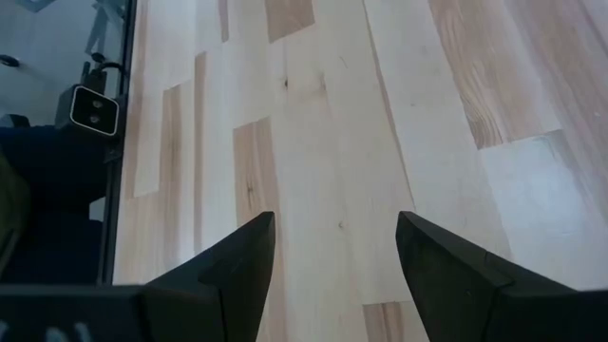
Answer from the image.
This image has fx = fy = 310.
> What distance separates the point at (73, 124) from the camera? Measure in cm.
28.7 cm
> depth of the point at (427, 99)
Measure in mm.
207 mm
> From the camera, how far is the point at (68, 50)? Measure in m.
1.885 m
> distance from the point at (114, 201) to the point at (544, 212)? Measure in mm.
355 mm
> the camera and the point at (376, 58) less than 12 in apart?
yes
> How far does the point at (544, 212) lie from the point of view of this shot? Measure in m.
0.164 m
